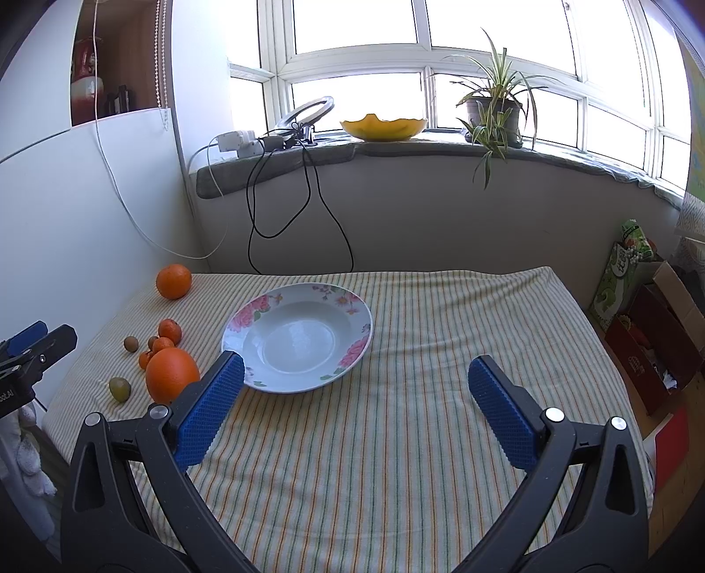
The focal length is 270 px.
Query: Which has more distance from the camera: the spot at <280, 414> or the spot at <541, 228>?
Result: spot at <541, 228>
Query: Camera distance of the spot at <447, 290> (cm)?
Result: 37.2
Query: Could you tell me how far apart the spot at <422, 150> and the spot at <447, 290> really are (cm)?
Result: 29.3
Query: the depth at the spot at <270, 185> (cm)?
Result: 55.6
